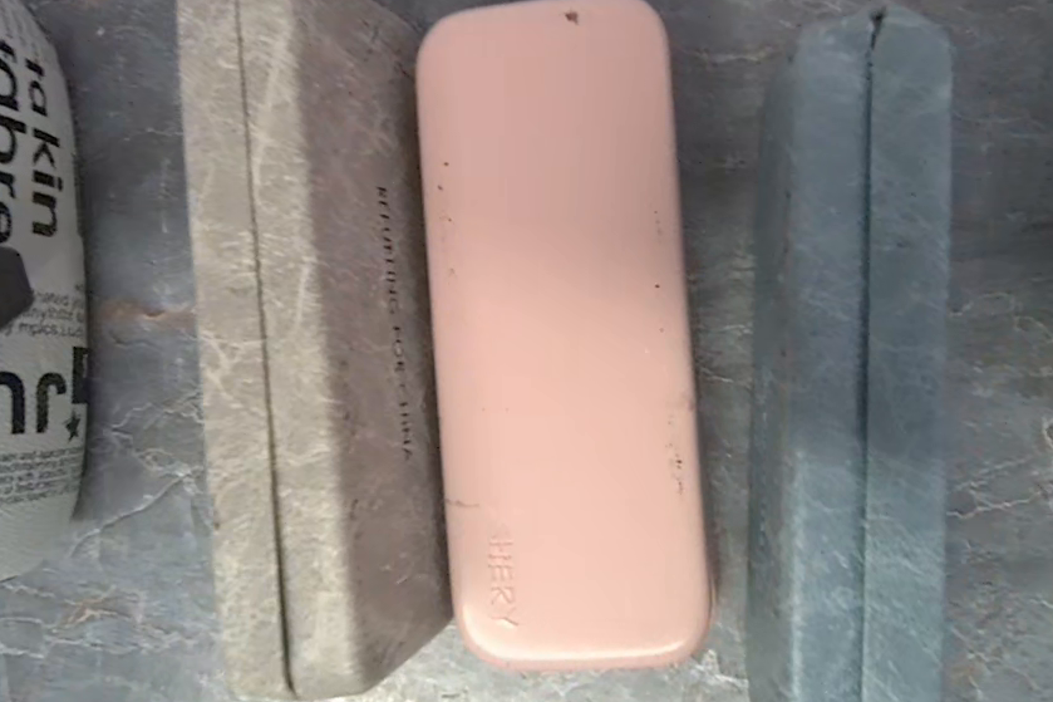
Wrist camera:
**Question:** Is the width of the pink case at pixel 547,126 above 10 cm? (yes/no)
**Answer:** no

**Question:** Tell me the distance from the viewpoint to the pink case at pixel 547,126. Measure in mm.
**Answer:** The camera is 222 mm from the pink case at pixel 547,126.

